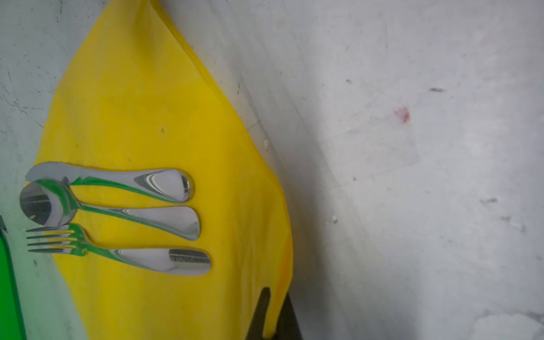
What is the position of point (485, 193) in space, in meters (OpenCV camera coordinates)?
(0.068, 0.007, 0.068)

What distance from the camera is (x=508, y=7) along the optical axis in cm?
6.5

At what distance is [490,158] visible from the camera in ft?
0.222

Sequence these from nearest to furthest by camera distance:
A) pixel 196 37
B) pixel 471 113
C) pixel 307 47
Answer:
1. pixel 471 113
2. pixel 307 47
3. pixel 196 37

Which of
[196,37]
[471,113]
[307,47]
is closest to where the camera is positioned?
[471,113]

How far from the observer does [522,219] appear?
2.56 inches

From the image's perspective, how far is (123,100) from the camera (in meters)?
0.131

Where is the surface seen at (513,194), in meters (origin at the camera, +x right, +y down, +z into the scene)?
(0.074, 0.007, 0.066)

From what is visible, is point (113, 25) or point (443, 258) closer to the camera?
point (443, 258)

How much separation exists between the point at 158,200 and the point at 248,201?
60 millimetres

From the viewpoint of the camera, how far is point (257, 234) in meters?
0.101

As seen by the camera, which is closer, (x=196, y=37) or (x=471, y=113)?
(x=471, y=113)

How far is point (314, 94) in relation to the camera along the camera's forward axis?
0.294ft

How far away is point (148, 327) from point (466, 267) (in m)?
0.172

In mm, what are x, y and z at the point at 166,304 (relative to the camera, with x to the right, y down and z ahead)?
(-64, 76, 131)

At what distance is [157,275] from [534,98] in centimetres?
18.0

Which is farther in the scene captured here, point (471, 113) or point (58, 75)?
point (58, 75)

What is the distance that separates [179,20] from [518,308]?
0.176m

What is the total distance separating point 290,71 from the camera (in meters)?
0.093

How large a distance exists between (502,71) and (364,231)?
0.063 meters

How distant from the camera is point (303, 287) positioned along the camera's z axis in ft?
0.311

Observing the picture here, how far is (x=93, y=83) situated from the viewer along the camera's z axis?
140 millimetres

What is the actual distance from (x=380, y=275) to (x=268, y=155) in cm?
6.4
